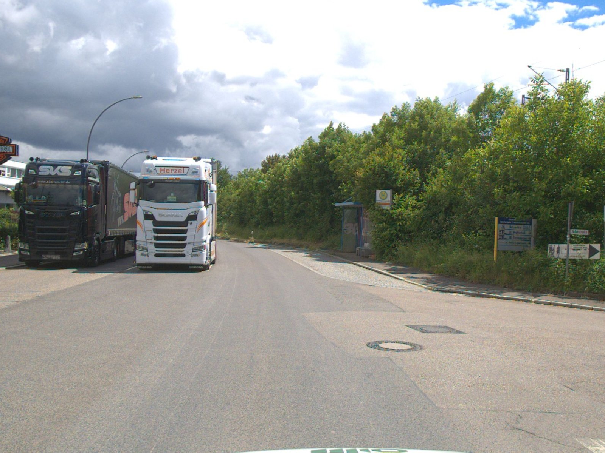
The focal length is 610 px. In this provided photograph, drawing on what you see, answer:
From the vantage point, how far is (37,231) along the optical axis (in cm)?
2209

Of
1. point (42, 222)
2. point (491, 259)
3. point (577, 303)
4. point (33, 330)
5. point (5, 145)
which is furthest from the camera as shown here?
point (5, 145)

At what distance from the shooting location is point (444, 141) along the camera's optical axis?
3171cm

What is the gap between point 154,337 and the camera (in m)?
8.62

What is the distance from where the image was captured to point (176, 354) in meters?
7.59

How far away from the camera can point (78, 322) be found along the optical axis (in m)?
9.97

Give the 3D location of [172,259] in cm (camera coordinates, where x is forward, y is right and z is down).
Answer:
(2144, -451, 110)

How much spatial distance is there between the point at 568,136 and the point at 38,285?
17324mm

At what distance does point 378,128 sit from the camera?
35620 mm

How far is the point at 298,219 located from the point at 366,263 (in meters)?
26.7

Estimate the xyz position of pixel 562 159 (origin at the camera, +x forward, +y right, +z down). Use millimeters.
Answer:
(21638, 9361, -2320)

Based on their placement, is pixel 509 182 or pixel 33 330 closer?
pixel 33 330

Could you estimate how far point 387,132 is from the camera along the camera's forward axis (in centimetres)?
3627

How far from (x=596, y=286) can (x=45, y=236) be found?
18399mm

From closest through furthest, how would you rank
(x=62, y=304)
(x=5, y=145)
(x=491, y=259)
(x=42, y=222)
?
1. (x=62, y=304)
2. (x=491, y=259)
3. (x=42, y=222)
4. (x=5, y=145)

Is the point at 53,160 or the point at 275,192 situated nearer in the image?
the point at 53,160

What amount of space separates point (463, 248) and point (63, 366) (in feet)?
64.4

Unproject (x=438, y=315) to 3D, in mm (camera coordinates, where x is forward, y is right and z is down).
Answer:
(11895, 2666, 1660)

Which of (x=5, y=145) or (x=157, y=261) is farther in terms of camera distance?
(x=5, y=145)

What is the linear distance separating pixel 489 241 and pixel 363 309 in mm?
11322

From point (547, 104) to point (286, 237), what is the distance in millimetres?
38061

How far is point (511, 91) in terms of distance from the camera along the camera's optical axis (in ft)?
83.4

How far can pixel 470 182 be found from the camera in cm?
2464
